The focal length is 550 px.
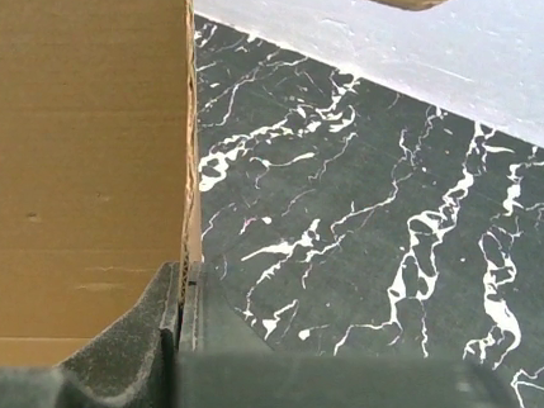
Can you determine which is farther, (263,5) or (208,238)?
(263,5)

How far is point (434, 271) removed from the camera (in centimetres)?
36.7

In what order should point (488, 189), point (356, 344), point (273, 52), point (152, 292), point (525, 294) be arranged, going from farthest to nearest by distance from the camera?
point (273, 52)
point (488, 189)
point (525, 294)
point (356, 344)
point (152, 292)

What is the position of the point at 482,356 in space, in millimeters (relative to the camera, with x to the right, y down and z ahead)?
(120, 88, 328)

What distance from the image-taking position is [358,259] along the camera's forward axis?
0.369 metres

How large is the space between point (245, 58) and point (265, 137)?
0.114m

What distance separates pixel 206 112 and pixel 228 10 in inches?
5.98

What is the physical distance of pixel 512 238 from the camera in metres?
0.391

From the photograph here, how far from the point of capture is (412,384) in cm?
3.3

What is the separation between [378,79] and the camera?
50.8 centimetres

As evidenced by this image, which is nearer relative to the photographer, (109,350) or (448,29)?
(109,350)

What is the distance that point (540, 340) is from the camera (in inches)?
13.35

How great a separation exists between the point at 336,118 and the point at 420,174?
0.279 feet

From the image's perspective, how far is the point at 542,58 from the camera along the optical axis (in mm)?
431

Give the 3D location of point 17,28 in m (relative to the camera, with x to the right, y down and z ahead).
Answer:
(-0.062, -0.043, 0.127)

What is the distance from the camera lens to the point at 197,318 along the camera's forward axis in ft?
0.320

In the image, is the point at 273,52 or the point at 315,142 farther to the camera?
the point at 273,52

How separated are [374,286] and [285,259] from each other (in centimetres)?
5.9

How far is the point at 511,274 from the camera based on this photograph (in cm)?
37.1

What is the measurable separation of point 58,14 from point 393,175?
0.333 meters

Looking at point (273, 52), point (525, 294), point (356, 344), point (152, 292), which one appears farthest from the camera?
point (273, 52)

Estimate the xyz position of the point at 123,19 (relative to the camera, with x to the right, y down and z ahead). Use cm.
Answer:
(-3.5, -4.3, 12.5)

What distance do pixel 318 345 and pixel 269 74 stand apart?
0.896 ft
